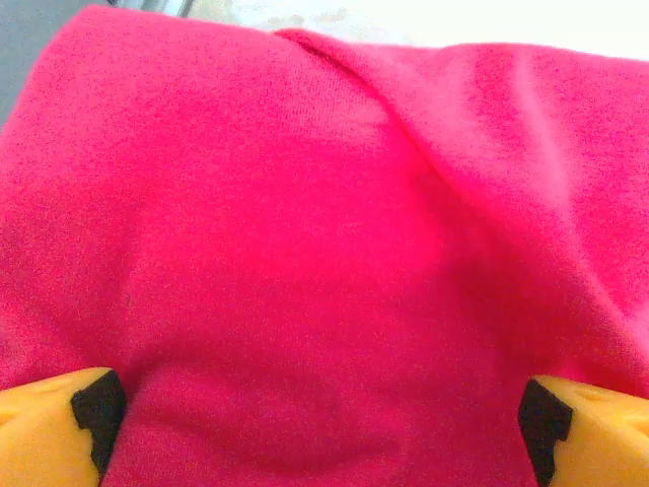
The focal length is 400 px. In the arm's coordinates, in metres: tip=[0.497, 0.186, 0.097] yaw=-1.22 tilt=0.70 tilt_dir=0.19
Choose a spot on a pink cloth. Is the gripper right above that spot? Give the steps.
Pink cloth: at (322, 246)
Where the gripper would land: (319, 390)
Offset right in the picture ≈ 0.000 m
Offset up in the picture ≈ 0.035 m
Picture right, in the arm's axes = (cos(yaw), sin(yaw)) = (cos(-1.22), sin(-1.22)) = (0.344, -0.939)
Picture up, in the arm's axes = (-sin(yaw), cos(yaw)) = (0.939, 0.344)
Move = offset right × picture right + offset up × picture up = 0.000 × (0.344, -0.939) + 0.035 × (0.939, 0.344) = (0.033, 0.012) m
Target = tip + move = (0.497, 0.186) + (0.033, 0.012) = (0.530, 0.198) m
Length of the move = √(0.033² + 0.012²) = 0.035 m
Lined up (within 0.02 m)? 0.035 ≥ 0.02, so no
